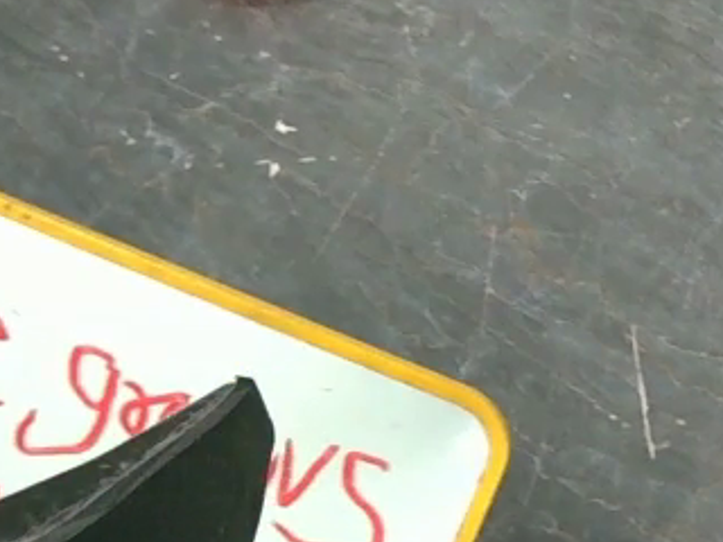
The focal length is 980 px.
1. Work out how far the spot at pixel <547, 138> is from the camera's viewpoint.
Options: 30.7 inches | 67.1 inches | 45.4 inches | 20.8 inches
20.8 inches
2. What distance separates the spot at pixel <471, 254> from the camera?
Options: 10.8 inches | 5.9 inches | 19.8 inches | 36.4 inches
19.8 inches
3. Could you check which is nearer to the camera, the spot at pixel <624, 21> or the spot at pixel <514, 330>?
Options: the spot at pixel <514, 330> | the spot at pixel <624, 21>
the spot at pixel <514, 330>
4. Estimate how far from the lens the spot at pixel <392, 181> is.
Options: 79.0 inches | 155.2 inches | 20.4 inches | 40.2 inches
20.4 inches
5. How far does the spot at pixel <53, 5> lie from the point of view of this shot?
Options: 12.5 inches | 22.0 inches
22.0 inches
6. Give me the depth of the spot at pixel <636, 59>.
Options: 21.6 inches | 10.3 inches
21.6 inches
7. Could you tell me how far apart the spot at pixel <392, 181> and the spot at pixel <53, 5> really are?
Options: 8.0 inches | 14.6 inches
8.0 inches
